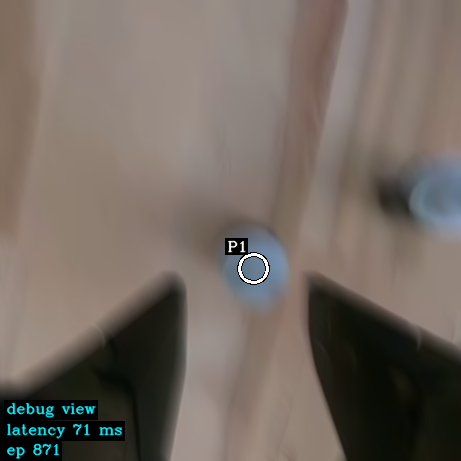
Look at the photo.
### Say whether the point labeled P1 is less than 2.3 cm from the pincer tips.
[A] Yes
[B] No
[A]

